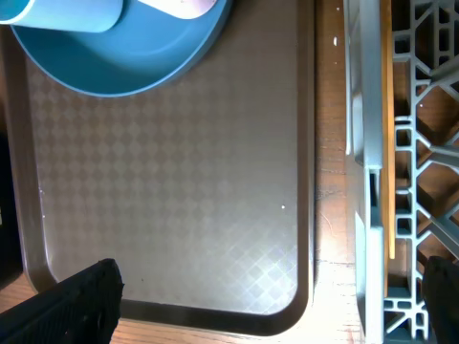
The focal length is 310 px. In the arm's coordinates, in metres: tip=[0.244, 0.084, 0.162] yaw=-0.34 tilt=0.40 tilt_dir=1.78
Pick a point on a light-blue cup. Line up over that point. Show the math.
Light-blue cup: at (86, 15)
Going straight down, the gripper lands at: (308, 195)
Offset right in the picture ~ -0.172 m
Offset up in the picture ~ 0.143 m
Picture right, in the arm's axes = (cos(yaw), sin(yaw)) = (cos(-0.34), sin(-0.34)) = (0.943, -0.333)
Picture up, in the arm's axes = (-sin(yaw), cos(yaw)) = (0.333, 0.943)
Move = offset right * picture right + offset up * picture up = -0.172 * (0.943, -0.333) + 0.143 * (0.333, 0.943) = (-0.115, 0.192) m
Target = tip + move = (0.244, 0.084) + (-0.115, 0.192) = (0.129, 0.276) m
Length of the move = sqrt((-0.115)**2 + 0.192**2) = 0.224 m
Lined up before the move (within 0.02 m)? 0.224 >= 0.02, so no
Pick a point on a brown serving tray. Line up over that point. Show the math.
Brown serving tray: at (164, 173)
Going straight down, the gripper lands at: (308, 195)
Offset right in the picture ~ -0.133 m
Offset up in the picture ~ 0.014 m
Picture right, in the arm's axes = (cos(yaw), sin(yaw)) = (cos(-0.34), sin(-0.34)) = (0.943, -0.333)
Picture up, in the arm's axes = (-sin(yaw), cos(yaw)) = (0.333, 0.943)
Move = offset right * picture right + offset up * picture up = -0.133 * (0.943, -0.333) + 0.014 * (0.333, 0.943) = (-0.121, 0.057) m
Target = tip + move = (0.244, 0.084) + (-0.121, 0.057) = (0.123, 0.141) m
Length of the move = sqrt((-0.121)**2 + 0.057**2) = 0.134 m
Lined up before the move (within 0.02 m)? 0.134 >= 0.02, so no
